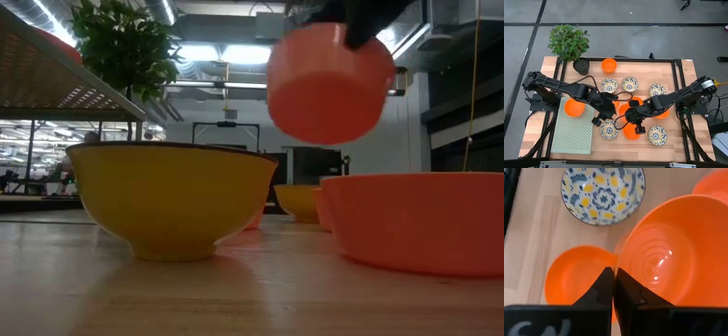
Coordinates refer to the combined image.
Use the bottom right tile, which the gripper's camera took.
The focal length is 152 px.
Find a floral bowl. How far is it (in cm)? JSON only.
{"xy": [601, 193], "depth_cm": 26.8}
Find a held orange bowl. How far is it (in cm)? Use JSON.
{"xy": [670, 252], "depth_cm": 14.8}
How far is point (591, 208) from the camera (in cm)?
26.3
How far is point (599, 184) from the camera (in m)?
0.268
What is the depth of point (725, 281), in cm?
13.3
